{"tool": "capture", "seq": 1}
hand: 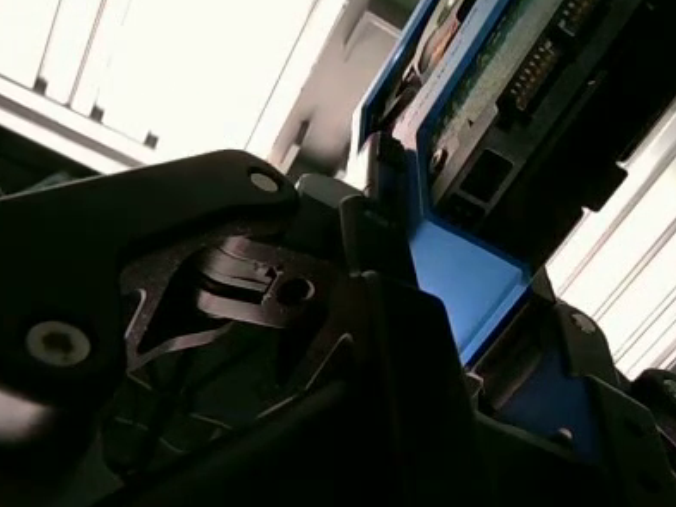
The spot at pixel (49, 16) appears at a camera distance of 45.0 cm.
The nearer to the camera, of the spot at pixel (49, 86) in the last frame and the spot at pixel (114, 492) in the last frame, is the spot at pixel (114, 492) in the last frame.
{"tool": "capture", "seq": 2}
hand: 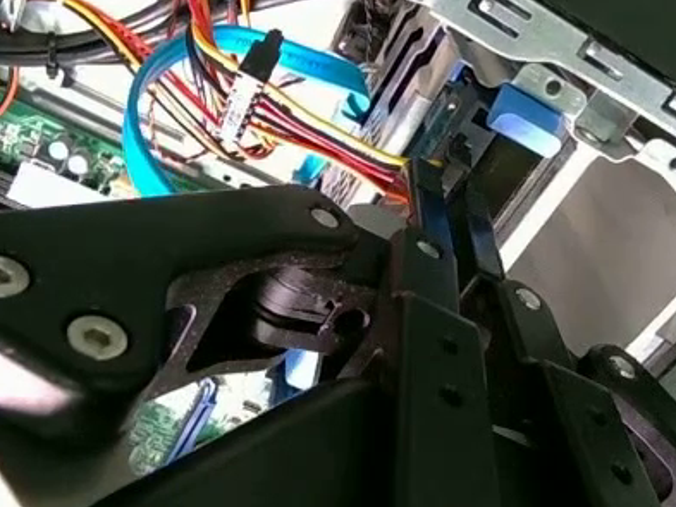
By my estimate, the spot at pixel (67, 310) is 7.4 cm from the camera.
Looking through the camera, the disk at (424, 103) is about 16.0 cm away.
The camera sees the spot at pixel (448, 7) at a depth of 12.8 cm.
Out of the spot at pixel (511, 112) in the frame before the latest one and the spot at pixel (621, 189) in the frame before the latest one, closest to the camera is the spot at pixel (511, 112) in the frame before the latest one.
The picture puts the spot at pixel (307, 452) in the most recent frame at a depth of 7.7 cm.
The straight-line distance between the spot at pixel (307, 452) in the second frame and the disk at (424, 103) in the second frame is 10.3 cm.
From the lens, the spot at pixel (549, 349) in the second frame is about 11.3 cm away.
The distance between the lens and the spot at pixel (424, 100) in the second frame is 15.9 cm.
